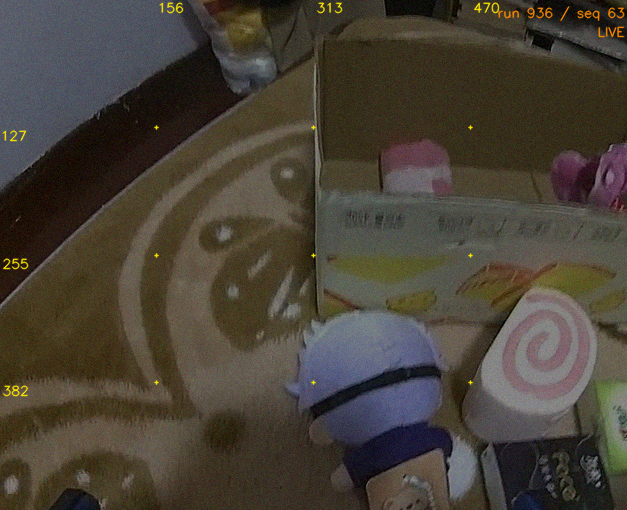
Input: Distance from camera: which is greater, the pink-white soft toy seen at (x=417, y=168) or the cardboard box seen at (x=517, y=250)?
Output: The farther one is the pink-white soft toy.
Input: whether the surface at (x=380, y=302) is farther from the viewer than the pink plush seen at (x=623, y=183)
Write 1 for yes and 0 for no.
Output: 1
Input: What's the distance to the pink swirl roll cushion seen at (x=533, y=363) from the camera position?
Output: About 211 mm.
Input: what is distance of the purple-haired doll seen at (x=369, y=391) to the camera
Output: Close to 207 mm.
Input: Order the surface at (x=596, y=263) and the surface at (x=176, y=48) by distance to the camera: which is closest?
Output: That would be the surface at (x=596, y=263).
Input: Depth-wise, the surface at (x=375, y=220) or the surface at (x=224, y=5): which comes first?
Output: That's the surface at (x=375, y=220).
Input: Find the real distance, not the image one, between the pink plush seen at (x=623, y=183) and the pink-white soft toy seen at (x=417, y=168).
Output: Roughly 146 mm.
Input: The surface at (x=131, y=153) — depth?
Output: Estimated at 1150 mm.
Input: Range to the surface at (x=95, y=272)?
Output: It's 315 mm away.
